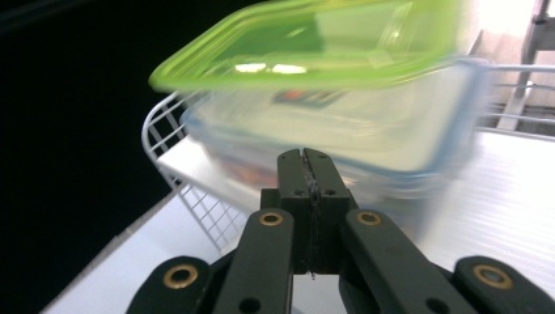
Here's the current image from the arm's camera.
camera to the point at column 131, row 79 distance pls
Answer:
It's about 103.5 cm away.
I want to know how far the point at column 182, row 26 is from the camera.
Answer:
I'd estimate 113.7 cm.
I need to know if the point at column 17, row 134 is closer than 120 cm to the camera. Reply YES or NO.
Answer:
YES
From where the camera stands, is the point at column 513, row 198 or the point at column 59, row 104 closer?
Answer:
The point at column 513, row 198 is closer.
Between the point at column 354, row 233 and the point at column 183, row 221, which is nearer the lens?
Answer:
The point at column 354, row 233 is closer.
